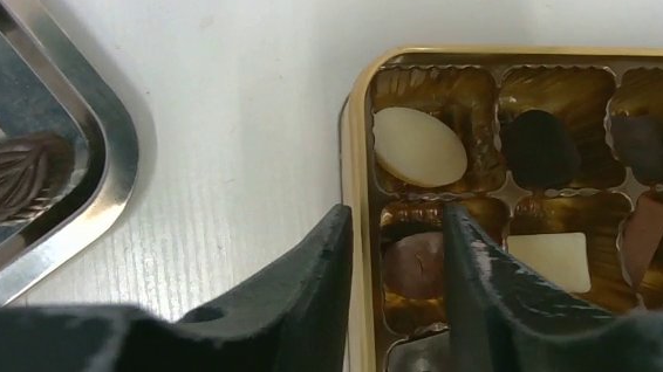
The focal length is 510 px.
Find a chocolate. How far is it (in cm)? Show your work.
Pixel: (18, 176)
Edges: (7, 139), (25, 219)
Size in pixels = sqrt((25 - 7)^2 + (219 - 139)^2) = 82 px
Physical size ≈ 2.8 cm
Distance = focal length * physical size / size in pixels = 510 * 2.8 / 82 = 17.4 cm
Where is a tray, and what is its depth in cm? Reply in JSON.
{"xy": [0, 82], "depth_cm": 18.0}
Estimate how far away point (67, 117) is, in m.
0.183
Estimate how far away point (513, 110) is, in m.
0.184
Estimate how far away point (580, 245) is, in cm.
18.1
